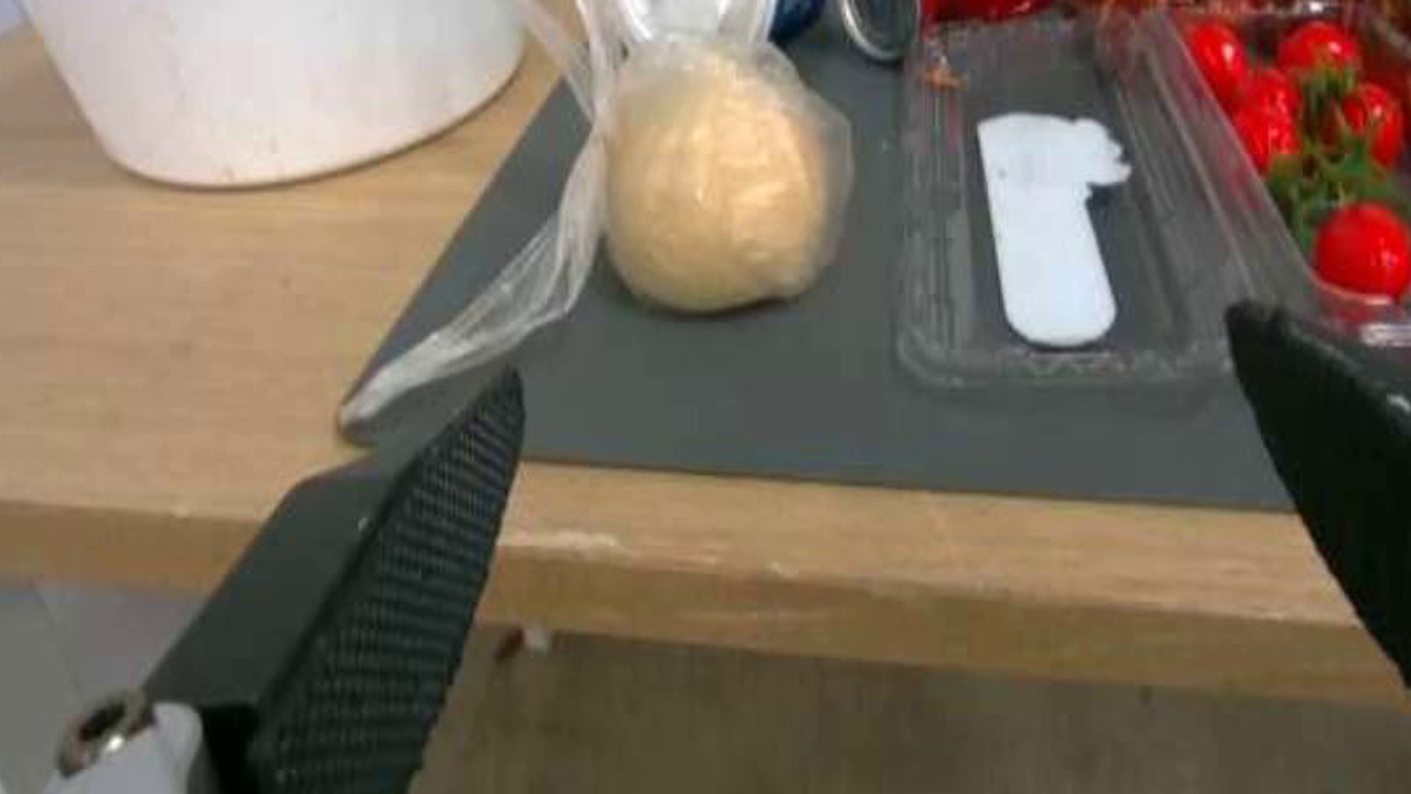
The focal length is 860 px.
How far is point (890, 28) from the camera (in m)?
0.42
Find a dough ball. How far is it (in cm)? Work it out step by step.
Position in the image: (726, 154)
Opposite edges: (609, 174), (849, 183)
Size in pixels = √((849 - 609)² + (183 - 174)²) = 240 px
Actual size ≈ 8.2 cm
Distance = focal length · actual size / size in pixels = 860 · 8.2 / 240 = 29.4 cm
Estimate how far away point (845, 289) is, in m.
0.29
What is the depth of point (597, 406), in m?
0.25
